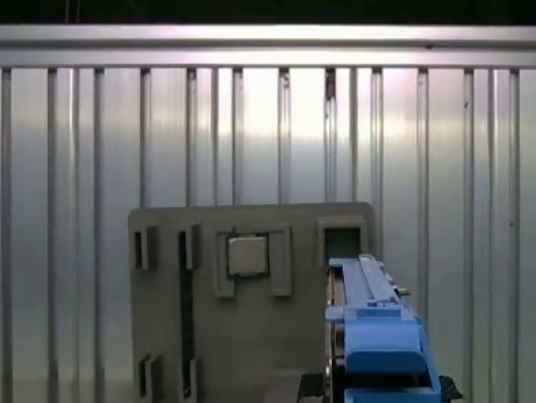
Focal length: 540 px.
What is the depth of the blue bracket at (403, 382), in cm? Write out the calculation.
Physical size ≈ 2.1 cm
Opposite edges: (346, 389), (437, 379)
Apparent size = sqrt((437 - 346)^2 + (389 - 379)^2) = 92 px
Distance from the camera = focal length * physical size / apparent size = 540 * 2.1 / 92 = 12.3 cm
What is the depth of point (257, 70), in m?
0.47
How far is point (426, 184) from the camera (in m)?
0.47
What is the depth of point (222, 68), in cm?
46.6
